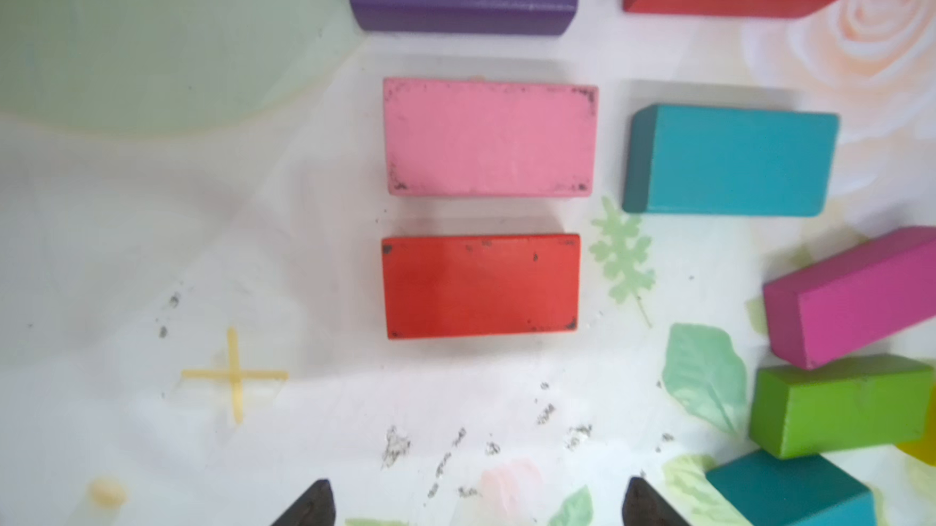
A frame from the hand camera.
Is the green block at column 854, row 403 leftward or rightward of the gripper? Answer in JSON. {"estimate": "right"}
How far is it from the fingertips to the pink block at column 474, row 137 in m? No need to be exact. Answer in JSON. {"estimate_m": 0.09}
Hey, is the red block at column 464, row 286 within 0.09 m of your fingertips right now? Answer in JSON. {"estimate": true}
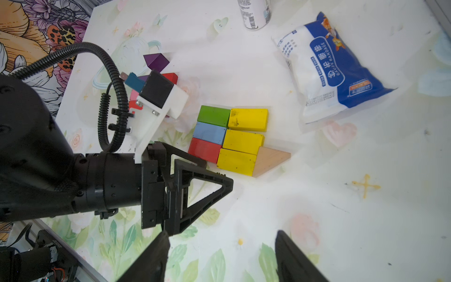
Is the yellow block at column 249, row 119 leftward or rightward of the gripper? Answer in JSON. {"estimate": "right"}
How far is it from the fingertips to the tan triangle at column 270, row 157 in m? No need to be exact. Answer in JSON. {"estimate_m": 0.15}
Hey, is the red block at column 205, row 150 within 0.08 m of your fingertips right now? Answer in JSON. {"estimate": false}
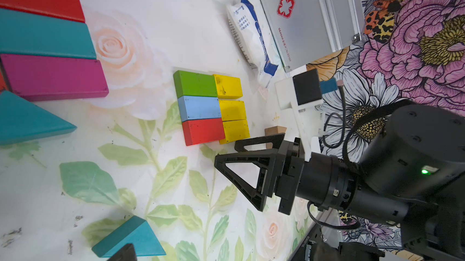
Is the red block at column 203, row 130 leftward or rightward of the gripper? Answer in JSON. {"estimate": "left"}
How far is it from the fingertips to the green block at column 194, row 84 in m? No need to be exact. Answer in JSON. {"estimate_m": 0.20}
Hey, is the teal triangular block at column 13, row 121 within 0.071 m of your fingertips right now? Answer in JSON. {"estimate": false}
